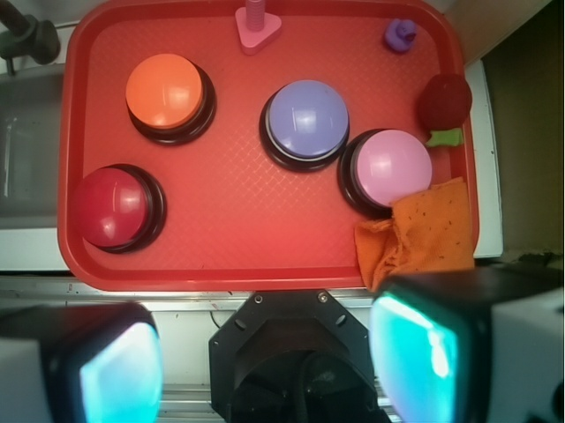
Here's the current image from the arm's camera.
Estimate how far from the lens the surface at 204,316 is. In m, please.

Somewhere near 0.285 meters.

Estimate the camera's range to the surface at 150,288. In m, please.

That's 0.271 meters.

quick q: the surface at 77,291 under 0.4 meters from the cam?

Yes.

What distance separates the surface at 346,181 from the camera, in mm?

Roughly 278 millimeters from the viewpoint.

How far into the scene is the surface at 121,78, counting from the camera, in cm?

Close to 29.1 centimeters.

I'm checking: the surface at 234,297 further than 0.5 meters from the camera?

No.

